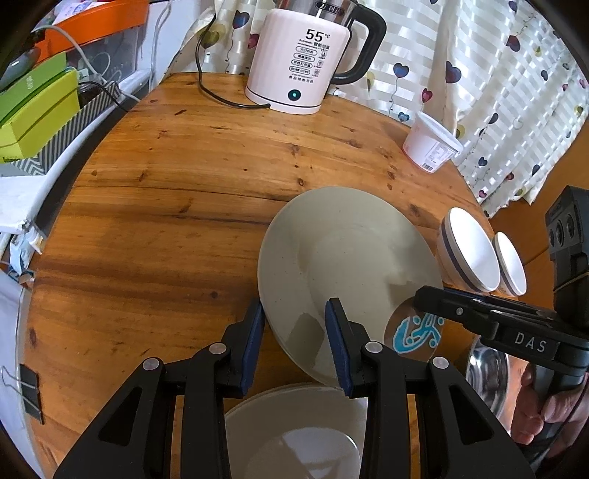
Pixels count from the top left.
please estimate depth for the round wooden table at column 166, row 206
Tell me briefly. Answer: Somewhere near 18.4 cm.
How much farther away does the white electric kettle at column 298, row 63 sit than the grey-green plate at column 350, row 265? Tell me briefly. Answer: About 9.8 cm further away.
Which of pixel column 114, row 363 and the white lidded tub at column 431, row 142 is at the front, depth-wise? Tell me briefly. Answer: Pixel column 114, row 363.
Work out which of pixel column 221, row 360 and pixel column 381, row 216 is closer to the camera. Tell me briefly. Answer: I'd say pixel column 221, row 360.
